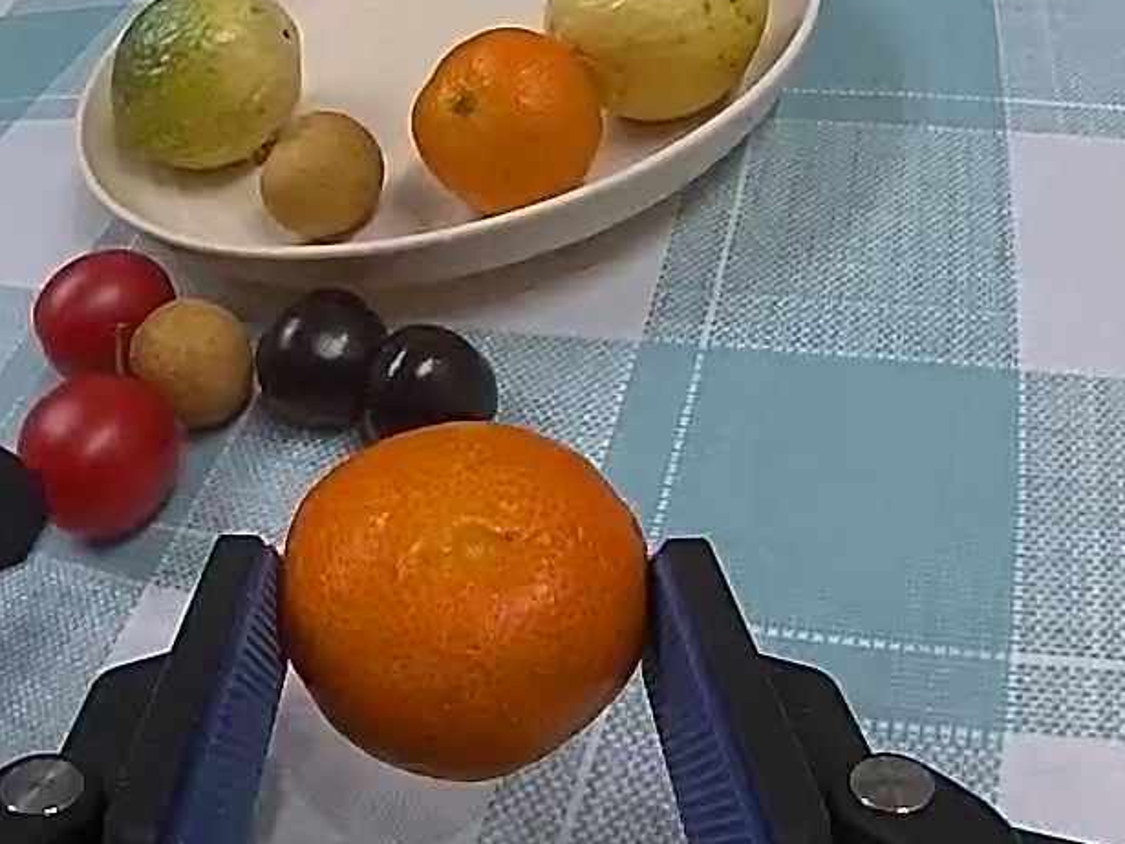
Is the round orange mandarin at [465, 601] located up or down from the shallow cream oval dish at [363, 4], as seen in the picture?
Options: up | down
down

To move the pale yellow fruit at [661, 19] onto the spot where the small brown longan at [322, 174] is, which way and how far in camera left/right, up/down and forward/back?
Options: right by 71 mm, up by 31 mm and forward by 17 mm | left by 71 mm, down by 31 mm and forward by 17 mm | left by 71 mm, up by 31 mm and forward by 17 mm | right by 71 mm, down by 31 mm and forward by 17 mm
left by 71 mm, down by 31 mm and forward by 17 mm

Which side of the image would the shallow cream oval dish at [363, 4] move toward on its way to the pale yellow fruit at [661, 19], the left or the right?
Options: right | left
right

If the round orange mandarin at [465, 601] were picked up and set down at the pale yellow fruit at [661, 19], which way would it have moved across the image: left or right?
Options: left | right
right

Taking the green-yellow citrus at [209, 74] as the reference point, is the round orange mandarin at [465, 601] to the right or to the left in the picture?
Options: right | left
right

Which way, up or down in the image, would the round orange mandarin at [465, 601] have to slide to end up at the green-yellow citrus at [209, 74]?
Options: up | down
up

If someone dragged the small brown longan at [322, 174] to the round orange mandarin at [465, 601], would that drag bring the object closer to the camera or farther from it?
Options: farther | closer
closer

